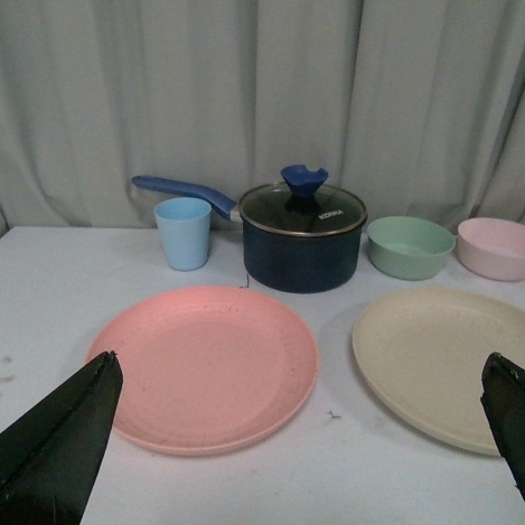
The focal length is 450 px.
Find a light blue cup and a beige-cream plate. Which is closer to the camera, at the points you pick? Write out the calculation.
Light blue cup: pixel (193, 228), depth ≈ 59.1 cm
Beige-cream plate: pixel (424, 340), depth ≈ 48.5 cm
Depths: 48.5 < 59.1
Closer: beige-cream plate
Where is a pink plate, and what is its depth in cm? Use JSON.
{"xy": [218, 359], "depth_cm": 47.0}
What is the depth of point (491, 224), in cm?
67.7
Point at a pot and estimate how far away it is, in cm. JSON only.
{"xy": [312, 208], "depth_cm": 57.4}
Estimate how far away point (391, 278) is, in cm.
61.2
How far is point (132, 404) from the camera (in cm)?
41.4
